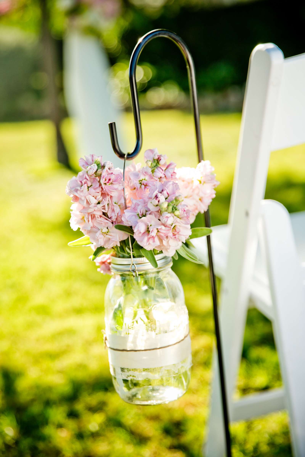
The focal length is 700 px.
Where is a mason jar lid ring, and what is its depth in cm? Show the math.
Location: (138, 262)
Edge pixels: (110, 265), (171, 260)
Size in the image = √((171 − 110)² + (265 − 260)²) = 61 px
Real size ≈ 7.1 cm
Distance from the camera = focal length × real size / size in the image = 700 × 7.1 / 61 = 81.5 cm
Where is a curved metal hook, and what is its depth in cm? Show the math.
Location: (136, 95)
Edge pixels: (132, 158), (173, 32)
Size in the image = √((173 − 132)² + (158 − 32)²) = 133 px
Real size ≈ 16.1 cm
Distance from the camera = focal length × real size / size in the image = 700 × 16.1 / 133 = 84.7 cm
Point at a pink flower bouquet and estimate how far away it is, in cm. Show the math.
Location: (144, 210)
Edge pixels: (71, 215), (211, 200)
Size in the image = √((211 − 71)² + (215 − 200)²) = 141 px
Real size ≈ 15.6 cm
Distance from the camera = focal length × real size / size in the image = 700 × 15.6 / 141 = 77.4 cm
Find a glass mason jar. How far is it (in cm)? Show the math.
Location: (147, 332)
Edge pixels: (140, 258), (154, 403)
Size in the image = √((154 − 140)² + (403 − 258)²) = 146 px
Real size ≈ 17.1 cm
Distance from the camera = focal length × real size / size in the image = 700 × 17.1 / 146 = 82.0 cm
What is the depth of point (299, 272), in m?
0.93
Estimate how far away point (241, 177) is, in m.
0.93
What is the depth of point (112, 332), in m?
0.83
